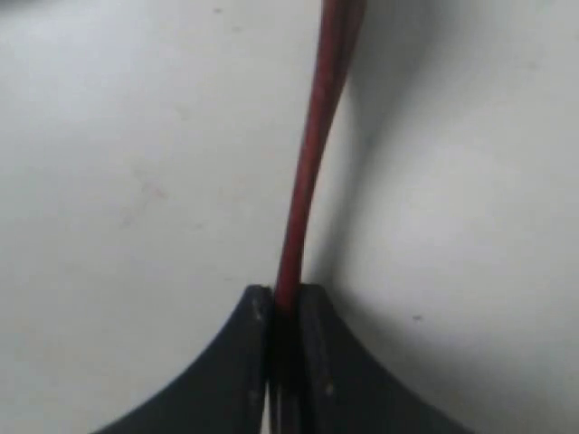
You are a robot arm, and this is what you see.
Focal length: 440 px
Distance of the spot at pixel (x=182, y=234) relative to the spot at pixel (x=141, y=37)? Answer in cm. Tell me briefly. approx 5.6 centimeters
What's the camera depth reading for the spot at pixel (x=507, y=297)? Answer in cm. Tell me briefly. Approximately 12.2 centimeters.
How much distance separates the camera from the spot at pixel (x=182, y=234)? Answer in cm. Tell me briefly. The spot at pixel (x=182, y=234) sits about 12.7 centimeters away.
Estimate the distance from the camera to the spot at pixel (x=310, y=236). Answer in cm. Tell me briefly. Looks like 12.5 centimeters.
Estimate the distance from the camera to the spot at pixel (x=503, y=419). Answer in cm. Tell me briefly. 12.4 centimeters, roughly.
